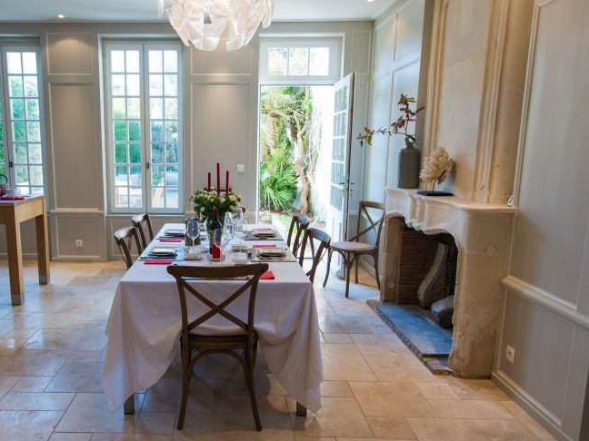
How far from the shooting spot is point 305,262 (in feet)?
20.6

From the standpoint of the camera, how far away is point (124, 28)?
563 cm

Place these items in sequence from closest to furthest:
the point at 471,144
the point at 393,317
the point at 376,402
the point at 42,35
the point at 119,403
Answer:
the point at 119,403
the point at 376,402
the point at 471,144
the point at 393,317
the point at 42,35

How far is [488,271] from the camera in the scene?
3178 mm

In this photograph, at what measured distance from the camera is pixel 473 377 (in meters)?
3.33

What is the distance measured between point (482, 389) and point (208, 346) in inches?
71.0

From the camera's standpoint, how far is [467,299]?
10.6 ft

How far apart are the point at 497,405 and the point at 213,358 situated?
181 centimetres

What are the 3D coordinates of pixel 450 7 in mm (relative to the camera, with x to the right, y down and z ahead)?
(1163, -1662, 4058)

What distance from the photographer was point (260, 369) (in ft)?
10.7

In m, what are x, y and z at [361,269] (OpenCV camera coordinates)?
(0.76, 0.62, 6.10)

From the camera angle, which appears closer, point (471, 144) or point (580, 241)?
point (580, 241)

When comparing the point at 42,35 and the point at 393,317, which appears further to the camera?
the point at 42,35

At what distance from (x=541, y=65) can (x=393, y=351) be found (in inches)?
81.6

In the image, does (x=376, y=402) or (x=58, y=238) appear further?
(x=58, y=238)

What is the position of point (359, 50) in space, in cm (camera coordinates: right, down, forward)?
(72, -206, 609)

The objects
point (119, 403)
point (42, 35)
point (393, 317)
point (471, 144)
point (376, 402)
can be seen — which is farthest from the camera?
point (42, 35)

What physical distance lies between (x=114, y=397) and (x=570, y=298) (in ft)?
7.90

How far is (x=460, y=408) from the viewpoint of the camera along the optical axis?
2923 millimetres

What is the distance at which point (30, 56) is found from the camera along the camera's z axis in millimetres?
5637

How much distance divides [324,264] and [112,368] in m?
4.02

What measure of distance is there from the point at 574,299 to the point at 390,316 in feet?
6.04

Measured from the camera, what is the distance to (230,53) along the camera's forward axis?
578 cm
